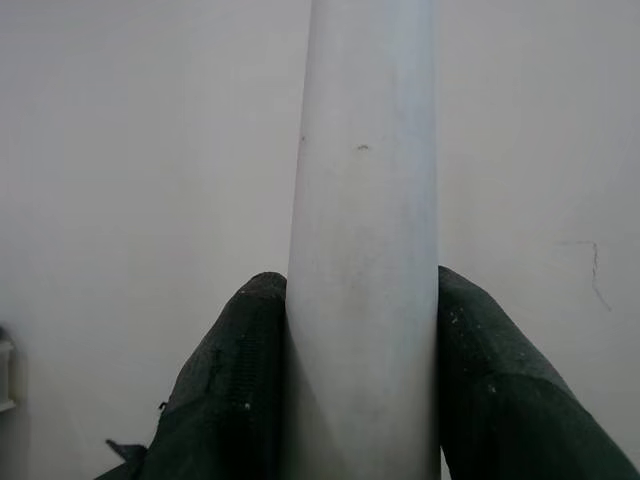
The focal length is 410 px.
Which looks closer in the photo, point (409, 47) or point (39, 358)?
point (409, 47)

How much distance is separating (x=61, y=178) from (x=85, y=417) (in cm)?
49.4

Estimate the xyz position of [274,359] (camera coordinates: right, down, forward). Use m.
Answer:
(-0.008, 0.020, 0.070)

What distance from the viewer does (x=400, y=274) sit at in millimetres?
71

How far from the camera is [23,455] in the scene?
0.882m

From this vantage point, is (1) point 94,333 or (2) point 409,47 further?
(1) point 94,333

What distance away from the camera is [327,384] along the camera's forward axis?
7.0 centimetres

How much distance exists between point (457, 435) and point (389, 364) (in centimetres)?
1.5

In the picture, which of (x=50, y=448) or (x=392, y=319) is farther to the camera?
(x=50, y=448)

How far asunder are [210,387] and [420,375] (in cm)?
3.5

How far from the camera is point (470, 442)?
0.201 ft

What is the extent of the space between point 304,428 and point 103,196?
0.869 meters

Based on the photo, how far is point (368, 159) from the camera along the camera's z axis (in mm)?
73

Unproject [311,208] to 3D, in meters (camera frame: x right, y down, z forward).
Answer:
(-0.002, -0.006, 0.077)

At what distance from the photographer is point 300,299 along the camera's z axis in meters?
0.074

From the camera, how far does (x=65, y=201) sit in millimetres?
833

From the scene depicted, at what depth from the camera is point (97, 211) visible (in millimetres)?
815

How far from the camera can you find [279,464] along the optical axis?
2.70 inches

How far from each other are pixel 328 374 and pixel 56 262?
95.2 centimetres

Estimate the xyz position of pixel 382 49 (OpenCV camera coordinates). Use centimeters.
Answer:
(1.1, -3.6, 7.6)
